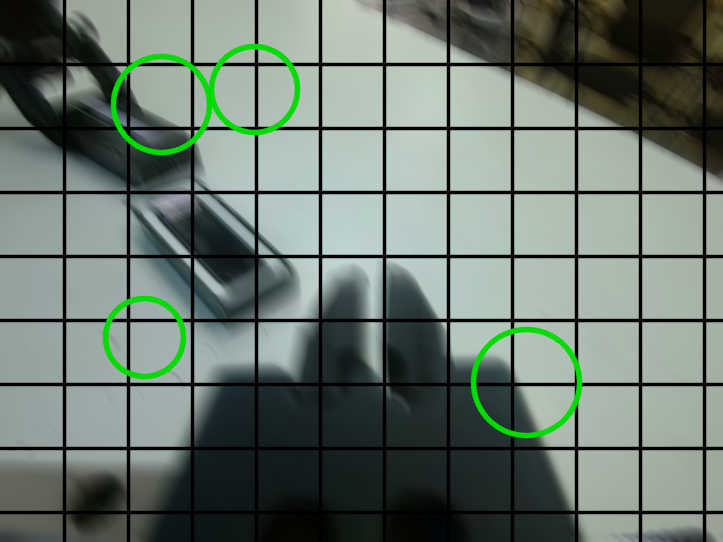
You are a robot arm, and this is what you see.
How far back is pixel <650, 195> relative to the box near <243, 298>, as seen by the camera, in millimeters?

193

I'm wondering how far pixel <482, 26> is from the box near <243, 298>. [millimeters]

2645

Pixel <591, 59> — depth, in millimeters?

1898

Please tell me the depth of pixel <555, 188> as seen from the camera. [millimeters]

357

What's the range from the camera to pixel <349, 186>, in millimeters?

299

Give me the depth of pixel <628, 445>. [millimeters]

185

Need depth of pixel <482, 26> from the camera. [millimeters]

2093

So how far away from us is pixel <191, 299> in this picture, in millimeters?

201

